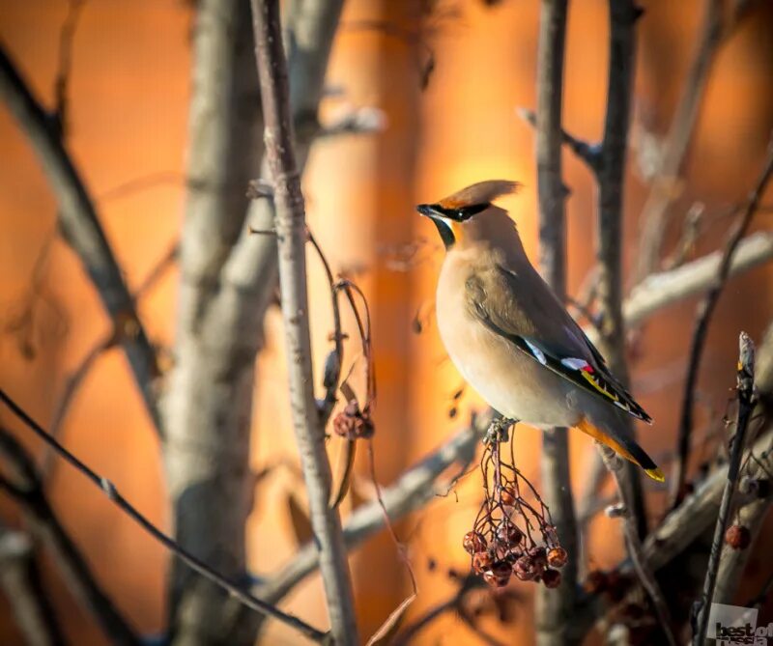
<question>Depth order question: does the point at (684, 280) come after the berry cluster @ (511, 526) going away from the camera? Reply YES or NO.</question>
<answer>YES</answer>
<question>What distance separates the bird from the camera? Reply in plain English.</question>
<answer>0.704 metres or so.</answer>
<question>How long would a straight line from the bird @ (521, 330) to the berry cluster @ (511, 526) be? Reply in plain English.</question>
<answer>About 0.096 metres apart.</answer>
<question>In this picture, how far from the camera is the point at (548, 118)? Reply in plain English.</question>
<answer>Estimated at 0.800 metres.</answer>
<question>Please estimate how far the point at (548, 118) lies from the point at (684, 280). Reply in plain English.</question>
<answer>Close to 0.171 metres.</answer>
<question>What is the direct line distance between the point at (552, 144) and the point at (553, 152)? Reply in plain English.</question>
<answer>0.006 metres</answer>
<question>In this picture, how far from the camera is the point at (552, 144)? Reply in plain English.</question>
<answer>Estimated at 0.808 metres.</answer>
